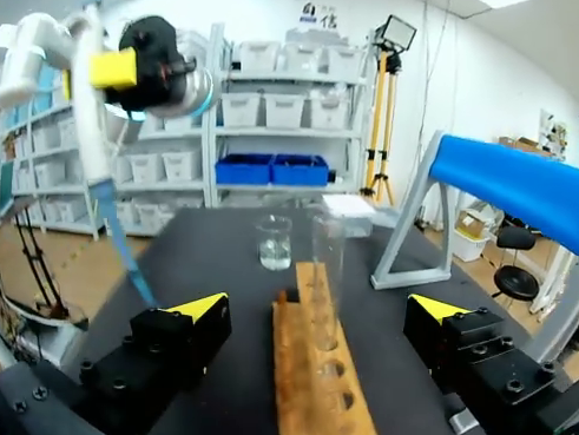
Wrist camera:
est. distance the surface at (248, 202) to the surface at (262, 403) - 2029 mm
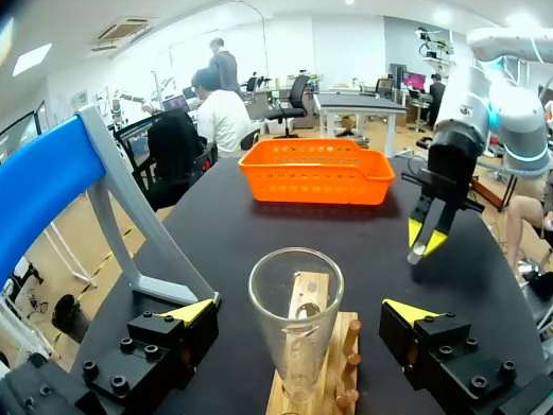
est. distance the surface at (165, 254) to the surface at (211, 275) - 117 mm
